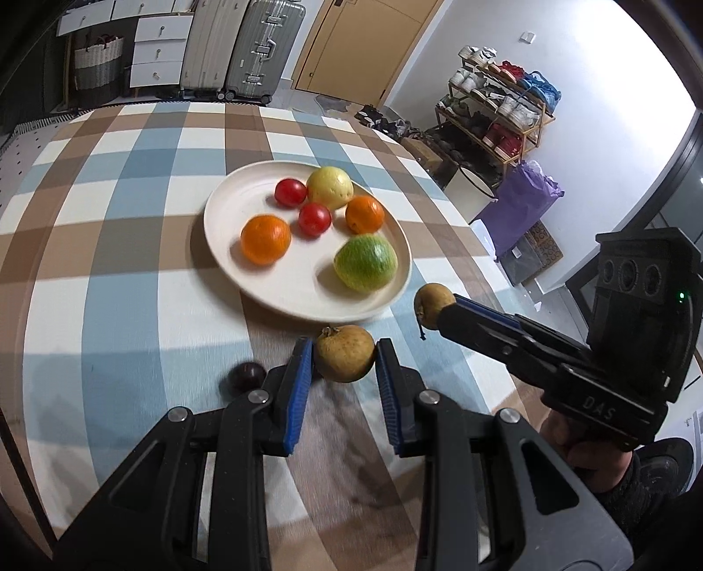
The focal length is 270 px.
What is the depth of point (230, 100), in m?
1.328
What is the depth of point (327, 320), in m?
0.180
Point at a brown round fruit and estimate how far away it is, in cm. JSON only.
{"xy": [345, 349], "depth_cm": 11.3}
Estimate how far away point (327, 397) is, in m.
0.174
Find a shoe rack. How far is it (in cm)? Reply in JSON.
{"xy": [530, 135], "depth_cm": 109.9}
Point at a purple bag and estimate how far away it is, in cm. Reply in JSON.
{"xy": [526, 193], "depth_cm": 107.0}
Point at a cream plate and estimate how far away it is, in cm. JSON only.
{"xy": [301, 286], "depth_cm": 21.8}
